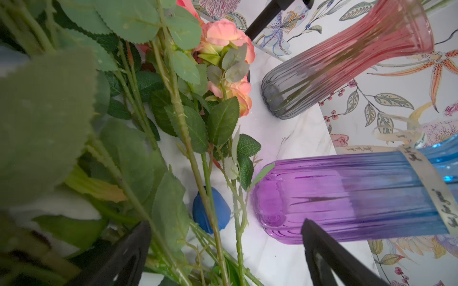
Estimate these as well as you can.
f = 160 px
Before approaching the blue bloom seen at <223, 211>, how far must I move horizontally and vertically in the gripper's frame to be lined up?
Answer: Left by 0.3 centimeters and down by 3.8 centimeters.
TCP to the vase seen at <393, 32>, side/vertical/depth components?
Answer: Right by 20.2 centimeters, up by 10.9 centimeters and forward by 16.6 centimeters.
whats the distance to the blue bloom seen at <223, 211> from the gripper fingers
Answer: 6.0 centimeters.
